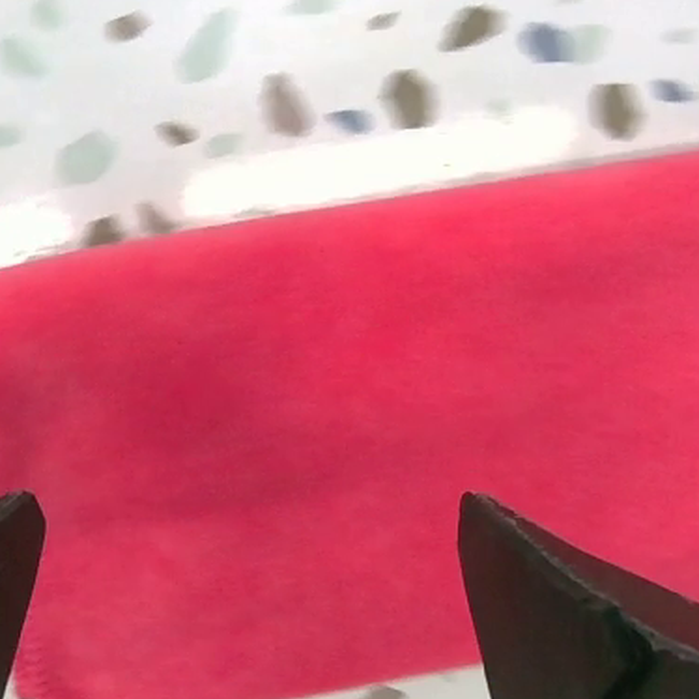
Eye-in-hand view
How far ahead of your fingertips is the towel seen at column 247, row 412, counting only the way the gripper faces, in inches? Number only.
2.7
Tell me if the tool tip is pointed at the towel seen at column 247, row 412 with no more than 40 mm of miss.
No
